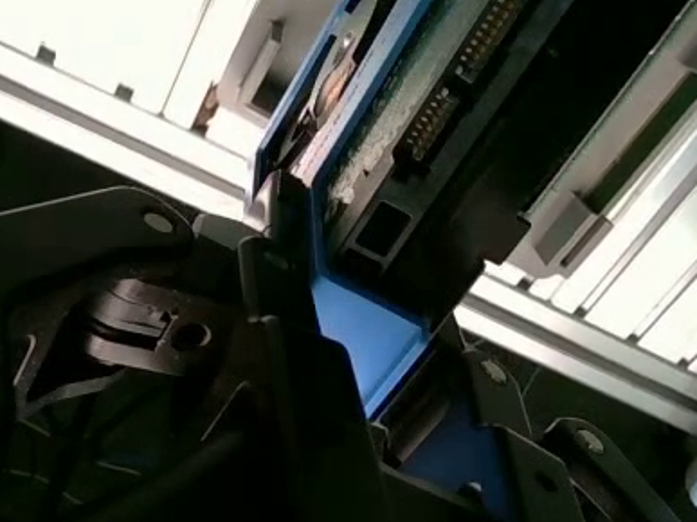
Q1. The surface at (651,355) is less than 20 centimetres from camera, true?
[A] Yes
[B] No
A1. [B] No

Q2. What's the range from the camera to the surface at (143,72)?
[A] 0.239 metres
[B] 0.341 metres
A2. [B] 0.341 metres

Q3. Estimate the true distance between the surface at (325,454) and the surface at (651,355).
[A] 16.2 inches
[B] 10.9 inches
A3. [A] 16.2 inches

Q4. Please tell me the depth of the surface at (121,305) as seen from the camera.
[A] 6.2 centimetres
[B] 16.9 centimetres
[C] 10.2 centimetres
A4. [C] 10.2 centimetres

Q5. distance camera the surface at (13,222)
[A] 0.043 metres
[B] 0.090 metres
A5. [B] 0.090 metres

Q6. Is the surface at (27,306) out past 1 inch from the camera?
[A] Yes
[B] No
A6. [A] Yes

